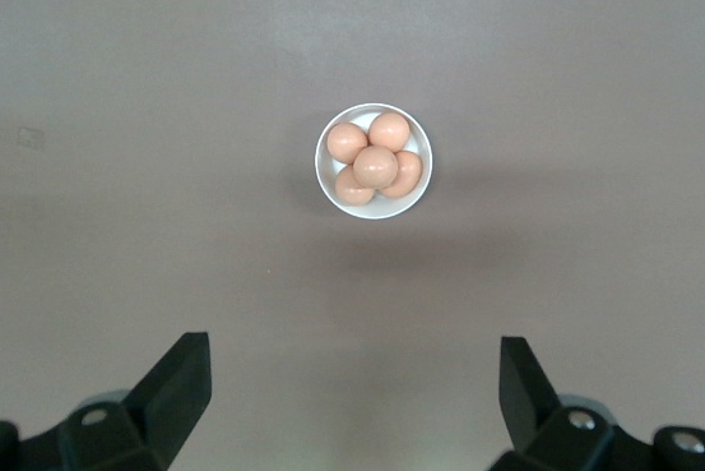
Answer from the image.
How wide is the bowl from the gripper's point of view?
12.0 centimetres

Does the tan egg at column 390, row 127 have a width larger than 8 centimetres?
no

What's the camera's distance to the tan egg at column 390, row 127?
49.4 centimetres

